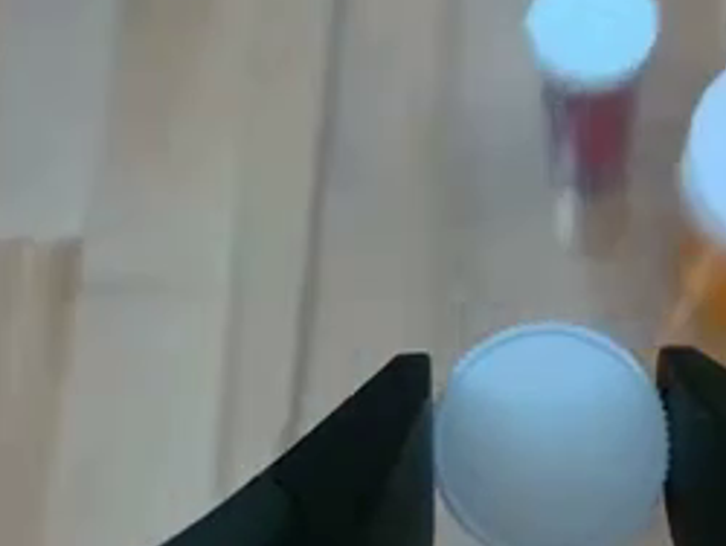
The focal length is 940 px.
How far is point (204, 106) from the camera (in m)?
0.266
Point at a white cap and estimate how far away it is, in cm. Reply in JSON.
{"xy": [547, 413], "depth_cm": 9.8}
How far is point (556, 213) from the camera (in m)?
0.243
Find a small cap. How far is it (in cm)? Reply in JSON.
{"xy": [593, 18], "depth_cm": 18.8}
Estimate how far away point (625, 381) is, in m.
0.099
